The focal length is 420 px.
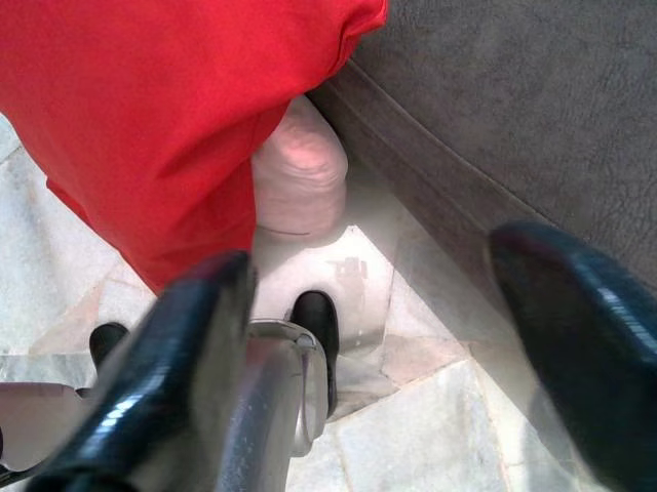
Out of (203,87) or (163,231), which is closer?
(203,87)

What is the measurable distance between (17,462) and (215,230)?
253 millimetres

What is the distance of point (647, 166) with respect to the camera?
0.690 ft

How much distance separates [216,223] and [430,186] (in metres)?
0.176

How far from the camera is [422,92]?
0.248m

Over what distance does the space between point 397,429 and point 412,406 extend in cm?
4.3

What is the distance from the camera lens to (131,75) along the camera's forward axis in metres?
0.222

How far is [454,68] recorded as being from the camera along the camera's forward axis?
0.754ft

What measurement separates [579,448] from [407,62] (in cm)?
22.4

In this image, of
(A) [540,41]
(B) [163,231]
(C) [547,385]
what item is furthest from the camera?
(B) [163,231]

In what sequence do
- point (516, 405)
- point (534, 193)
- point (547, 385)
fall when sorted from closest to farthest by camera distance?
point (547, 385)
point (534, 193)
point (516, 405)

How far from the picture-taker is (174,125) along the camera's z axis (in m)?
0.229

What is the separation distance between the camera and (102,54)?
22.3cm

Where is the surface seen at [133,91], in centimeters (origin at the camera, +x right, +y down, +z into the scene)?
(-10.8, -8.4, 22.8)

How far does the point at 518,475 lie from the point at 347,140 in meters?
0.586

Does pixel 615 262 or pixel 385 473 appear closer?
pixel 615 262

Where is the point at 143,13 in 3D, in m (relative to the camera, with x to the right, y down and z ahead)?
(-0.091, -0.114, 0.202)

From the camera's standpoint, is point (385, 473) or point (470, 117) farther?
point (385, 473)

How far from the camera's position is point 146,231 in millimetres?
310

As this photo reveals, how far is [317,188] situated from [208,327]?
0.337m

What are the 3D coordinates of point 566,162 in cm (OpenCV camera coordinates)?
(13.2, -4.4, 22.4)

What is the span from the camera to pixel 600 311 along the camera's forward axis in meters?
0.064

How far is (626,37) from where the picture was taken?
20.2 cm
